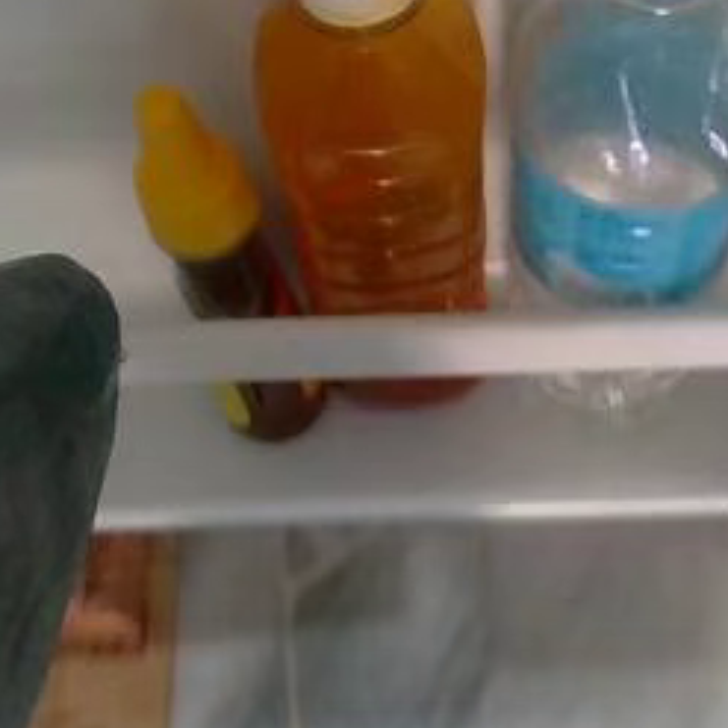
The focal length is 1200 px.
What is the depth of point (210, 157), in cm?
31.3
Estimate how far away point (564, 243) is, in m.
0.293
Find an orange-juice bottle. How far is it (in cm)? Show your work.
Pixel: (372, 137)
Opposite edges: (260, 100), (484, 100)
Size in pixels = 484 - 260 = 224 px
Physical size ≈ 5.5 cm
Distance from the camera = focal length * physical size / size in pixels = 1200 * 5.5 / 224 = 29.5 cm
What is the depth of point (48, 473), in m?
0.081
